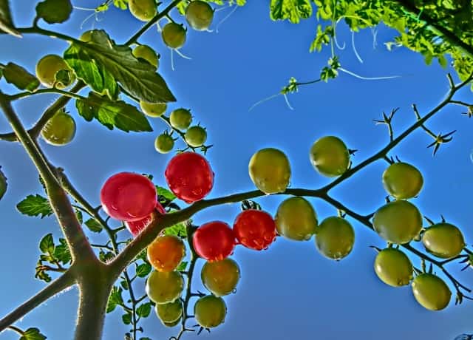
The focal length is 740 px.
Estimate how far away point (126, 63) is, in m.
0.356
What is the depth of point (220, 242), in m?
0.443
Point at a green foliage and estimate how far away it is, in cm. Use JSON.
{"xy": [112, 113], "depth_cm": 39.7}
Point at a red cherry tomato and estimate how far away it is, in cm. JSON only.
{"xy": [128, 196], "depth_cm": 41.4}
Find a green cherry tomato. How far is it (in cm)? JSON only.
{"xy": [397, 222], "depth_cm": 42.1}
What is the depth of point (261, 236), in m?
0.440
